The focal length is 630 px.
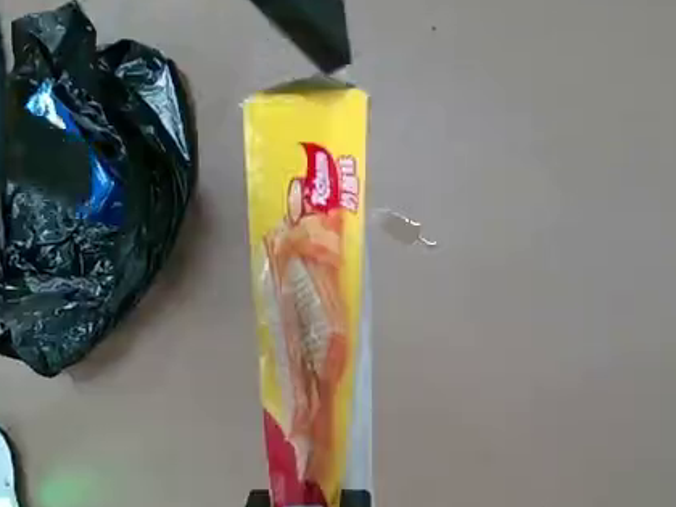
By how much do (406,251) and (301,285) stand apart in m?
0.470

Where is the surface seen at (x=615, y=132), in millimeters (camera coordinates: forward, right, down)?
(527, 234, -101)

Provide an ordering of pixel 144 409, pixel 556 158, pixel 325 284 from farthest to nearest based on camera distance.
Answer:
pixel 144 409
pixel 556 158
pixel 325 284

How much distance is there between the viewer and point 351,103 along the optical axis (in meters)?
0.125

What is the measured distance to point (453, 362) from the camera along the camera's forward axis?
55.5 cm

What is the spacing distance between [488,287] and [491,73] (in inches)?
7.74

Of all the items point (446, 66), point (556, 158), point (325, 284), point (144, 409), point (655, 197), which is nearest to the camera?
point (325, 284)

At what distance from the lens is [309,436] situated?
0.124 metres

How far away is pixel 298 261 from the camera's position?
0.124 m

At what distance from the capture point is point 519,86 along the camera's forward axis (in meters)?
0.567

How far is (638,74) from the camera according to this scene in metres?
0.527

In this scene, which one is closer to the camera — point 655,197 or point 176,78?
point 655,197

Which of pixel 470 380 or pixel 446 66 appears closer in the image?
pixel 470 380

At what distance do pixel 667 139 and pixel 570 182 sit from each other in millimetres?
81

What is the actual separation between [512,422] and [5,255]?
0.648 metres

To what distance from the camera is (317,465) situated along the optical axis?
0.408ft

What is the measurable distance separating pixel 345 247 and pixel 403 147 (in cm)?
49.3

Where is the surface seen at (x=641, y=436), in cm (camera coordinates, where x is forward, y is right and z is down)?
(48.4, 24.3, 14.7)

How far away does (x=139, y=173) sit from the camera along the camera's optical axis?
2.141 feet

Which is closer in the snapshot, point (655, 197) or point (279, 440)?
point (279, 440)

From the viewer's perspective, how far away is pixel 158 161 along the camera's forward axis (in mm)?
678

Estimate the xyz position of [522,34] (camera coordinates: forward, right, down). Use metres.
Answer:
(0.573, 0.166, -0.197)

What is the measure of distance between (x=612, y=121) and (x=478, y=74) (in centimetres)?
12.7
